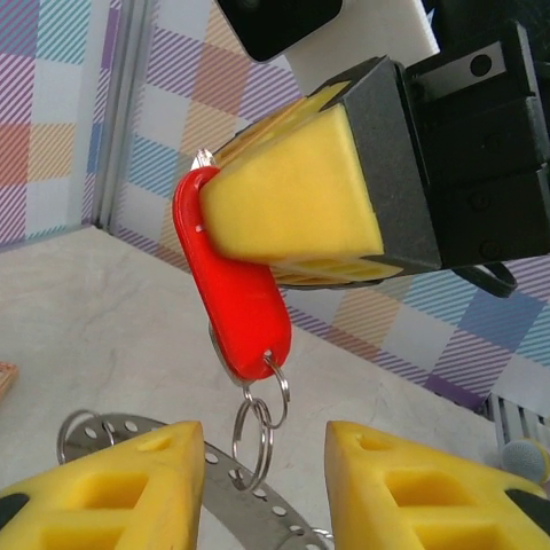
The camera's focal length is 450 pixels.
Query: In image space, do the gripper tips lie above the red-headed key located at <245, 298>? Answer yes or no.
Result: No.
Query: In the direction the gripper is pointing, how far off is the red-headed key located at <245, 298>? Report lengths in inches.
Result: Looks like 0.7 in.
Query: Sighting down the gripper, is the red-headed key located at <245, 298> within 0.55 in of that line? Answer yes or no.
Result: No
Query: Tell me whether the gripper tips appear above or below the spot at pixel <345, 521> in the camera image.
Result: The gripper tips appear above the spot at pixel <345, 521> in the camera image.
